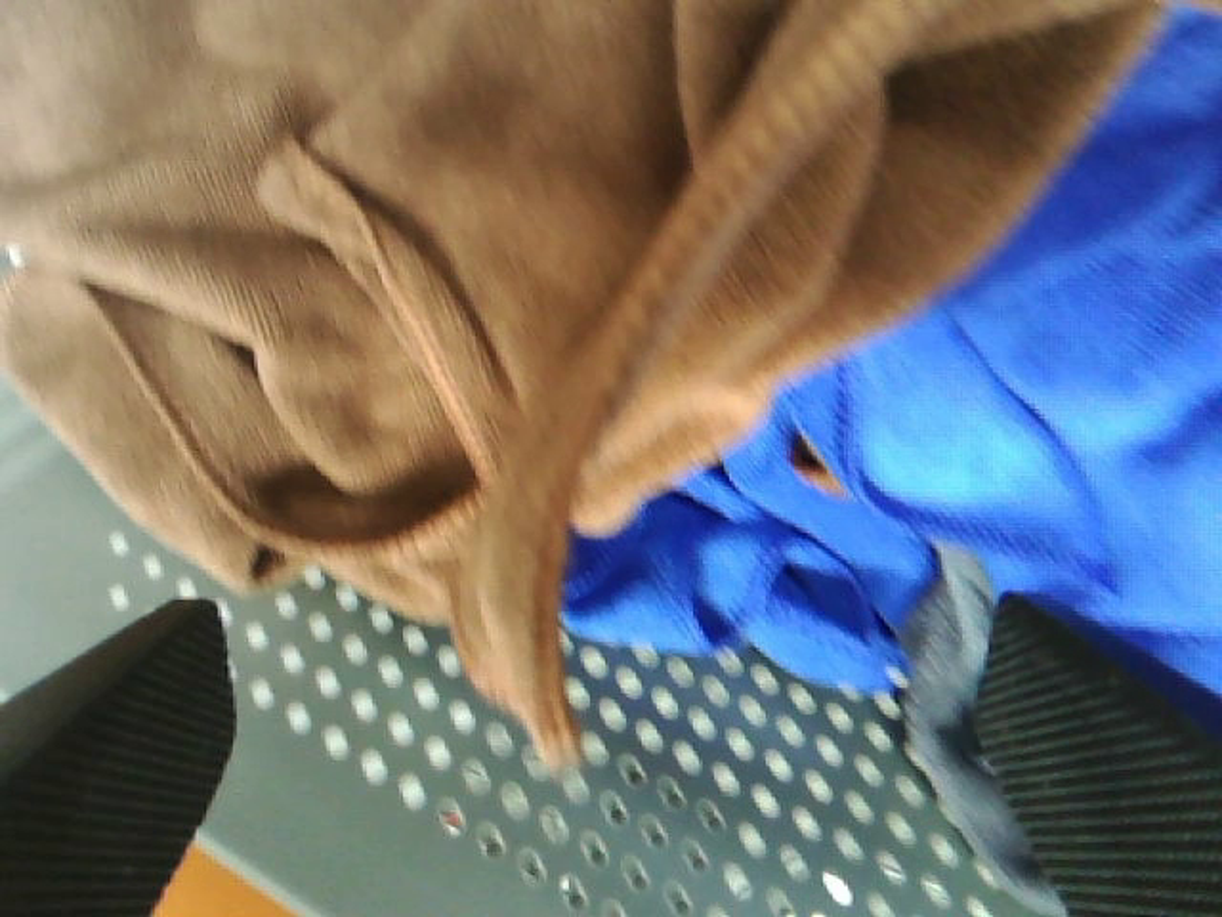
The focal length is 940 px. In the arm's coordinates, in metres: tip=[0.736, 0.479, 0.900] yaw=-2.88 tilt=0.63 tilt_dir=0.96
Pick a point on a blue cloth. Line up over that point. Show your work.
Blue cloth: at (1030, 419)
Where the gripper would land: (606, 664)
Gap right in the picture ~ 0.040 m
Gap up in the picture ~ -0.011 m (as if seen from straight overhead; perspective puts the point's pixel above the landing spot)
Picture right, in the arm's axes = (cos(yaw), sin(yaw)) = (cos(-2.88), sin(-2.88)) = (-0.966, -0.259)
Picture up, in the arm's axes = (-sin(yaw), cos(yaw)) = (0.259, -0.966)
Move = gap right * picture right + gap up * picture up = 0.040 * (-0.966, -0.259) + (-0.011) * (0.259, -0.966) = (-0.041, 0.000) m
Goal = tip + move = (0.736, 0.479) + (-0.041, 0.000) = (0.695, 0.479) m
Distance to move = sqrt((-0.041)**2 + 0.000**2) = 0.041 m
Lined up to begin with (within 0.02 m)? 0.041 >= 0.02, so no
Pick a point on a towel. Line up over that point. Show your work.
Towel: at (478, 230)
Where the gripper would land: (606, 664)
Gap right in the picture ~ -0.063 m
Gap up in the picture ~ 0.010 m
Picture right, in the arm's axes = (cos(yaw), sin(yaw)) = (cos(-2.88), sin(-2.88)) = (-0.966, -0.259)
Picture up, in the arm's axes = (-sin(yaw), cos(yaw)) = (0.259, -0.966)
Move = gap right * picture right + gap up * picture up = -0.063 * (-0.966, -0.259) + 0.010 * (0.259, -0.966) = (0.063, 0.007) m
Goal = tip + move = (0.736, 0.479) + (0.063, 0.007) = (0.799, 0.486) m
Distance to move = sqrt(0.063**2 + 0.007**2) = 0.063 m
Lined up to begin with (within 0.02 m)? 0.063 >= 0.02, so no
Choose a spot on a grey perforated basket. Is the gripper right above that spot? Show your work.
Grey perforated basket: at (724, 784)
Where the gripper would land: (606, 664)
Gap right in the picture ~ 0.008 m
Gap up in the picture ~ -0.117 m
Picture right, in the arm's axes = (cos(yaw), sin(yaw)) = (cos(-2.88), sin(-2.88)) = (-0.966, -0.259)
Picture up, in the arm's axes = (-sin(yaw), cos(yaw)) = (0.259, -0.966)
Move = gap right * picture right + gap up * picture up = 0.008 * (-0.966, -0.259) + (-0.117) * (0.259, -0.966) = (-0.038, 0.111) m
Goal = tip + move = (0.736, 0.479) + (-0.038, 0.111) = (0.698, 0.590) m
Distance to move = sqrt((-0.038)**2 + 0.111**2) = 0.117 m
Lined up (within 0.02 m)? 0.117 >= 0.02, so no
